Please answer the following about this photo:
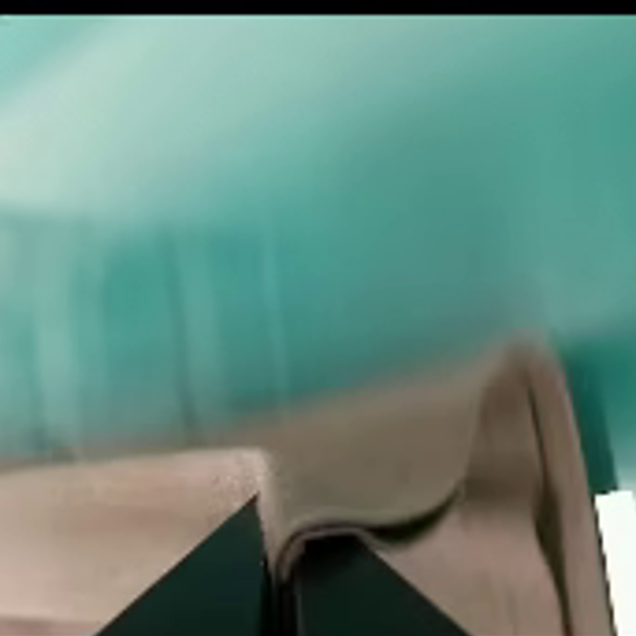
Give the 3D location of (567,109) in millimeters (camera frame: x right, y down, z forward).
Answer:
(64, -54, 233)

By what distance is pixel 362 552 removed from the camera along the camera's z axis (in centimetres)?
12.9

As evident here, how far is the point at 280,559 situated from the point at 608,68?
0.519ft

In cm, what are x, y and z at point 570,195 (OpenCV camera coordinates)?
(6.5, -3.2, 23.1)

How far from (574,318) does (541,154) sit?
0.147 feet

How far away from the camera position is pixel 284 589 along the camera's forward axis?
0.131 m

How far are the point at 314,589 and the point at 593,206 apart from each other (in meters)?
0.147

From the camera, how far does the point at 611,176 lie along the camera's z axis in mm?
226

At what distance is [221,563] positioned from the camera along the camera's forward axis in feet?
0.409

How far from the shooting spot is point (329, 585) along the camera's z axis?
0.386 ft

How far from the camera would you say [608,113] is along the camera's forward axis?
22.8 cm

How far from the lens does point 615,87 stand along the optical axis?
227 mm

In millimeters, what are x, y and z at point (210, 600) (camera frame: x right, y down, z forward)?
(-14, 38, 112)

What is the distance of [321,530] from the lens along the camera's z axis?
0.138m

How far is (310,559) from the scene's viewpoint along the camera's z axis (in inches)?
5.02
